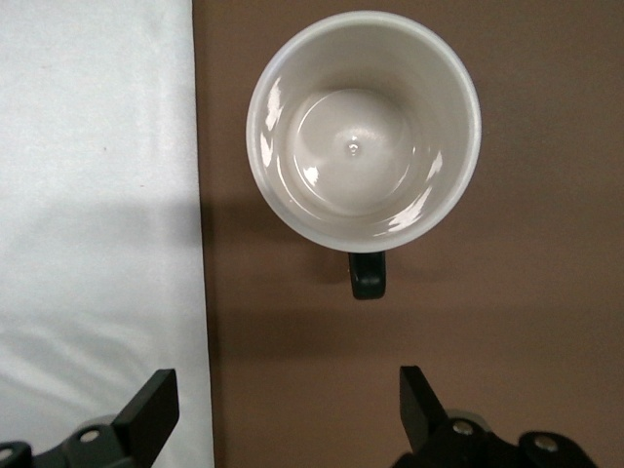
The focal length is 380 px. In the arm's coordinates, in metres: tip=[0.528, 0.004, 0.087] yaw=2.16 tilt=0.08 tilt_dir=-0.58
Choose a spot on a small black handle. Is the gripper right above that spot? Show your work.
Small black handle: pixel (367, 267)
Spot straight below the gripper: (307, 302)
Error right in the image ≈ 0.036 m
Error up in the image ≈ 0.039 m
Image right, in the arm's axes = (cos(yaw), sin(yaw)) = (cos(2.16), sin(2.16)) = (-0.556, 0.831)
Image up, in the arm's axes = (-sin(yaw), cos(yaw)) = (-0.831, -0.556)
Move = error right × image right + error up × image up = 0.036 × (-0.556, 0.831) + 0.039 × (-0.831, -0.556) = (-0.052, 0.008) m
New position = tip + move = (0.528, 0.004) + (-0.052, 0.008) = (0.476, 0.012) m
Length of the move = √((-0.052)² + 0.008²) = 0.053 m
Lined up (within 0.02 m)? 0.053 ≥ 0.02, so no
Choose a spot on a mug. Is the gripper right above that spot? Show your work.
Mug: pixel (365, 116)
Spot straight below the gripper: (307, 302)
Error right in the image ≈ 0.038 m
Error up in the image ≈ 0.121 m
Image right, in the arm's axes = (cos(yaw), sin(yaw)) = (cos(2.16), sin(2.16)) = (-0.556, 0.831)
Image up, in the arm's axes = (-sin(yaw), cos(yaw)) = (-0.831, -0.556)
Move = error right × image right + error up × image up = 0.038 × (-0.556, 0.831) + 0.121 × (-0.831, -0.556) = (-0.122, -0.036) m
New position = tip + move = (0.528, 0.004) + (-0.122, -0.036) = (0.406, -0.032) m
Length of the move = √((-0.122)² + (-0.036)²) = 0.127 m
Lined up (within 0.02 m)? 0.127 ≥ 0.02, so no
